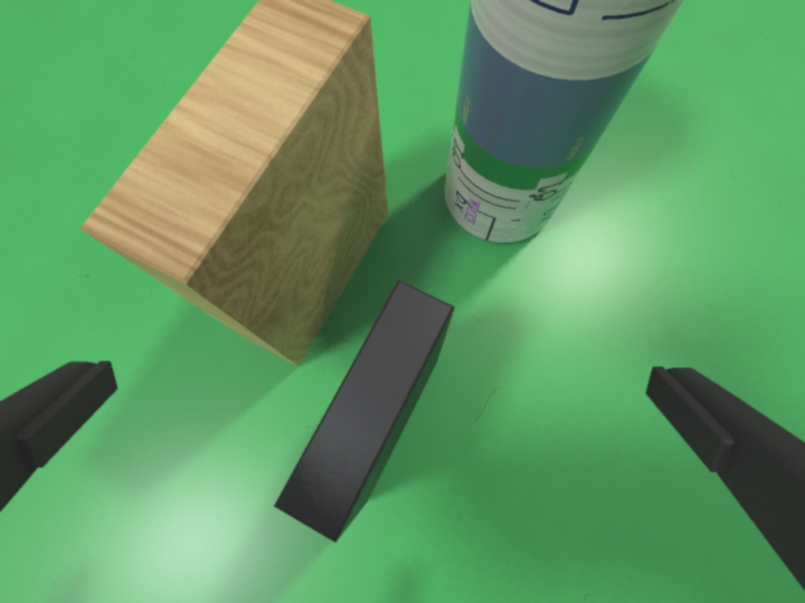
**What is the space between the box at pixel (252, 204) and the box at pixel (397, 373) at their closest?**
3.6 cm

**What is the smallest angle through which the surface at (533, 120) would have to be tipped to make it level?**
90 degrees

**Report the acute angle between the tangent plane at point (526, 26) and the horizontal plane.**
90 degrees

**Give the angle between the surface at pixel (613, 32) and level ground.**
90 degrees

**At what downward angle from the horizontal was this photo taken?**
73 degrees

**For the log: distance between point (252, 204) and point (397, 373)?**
5.4 cm

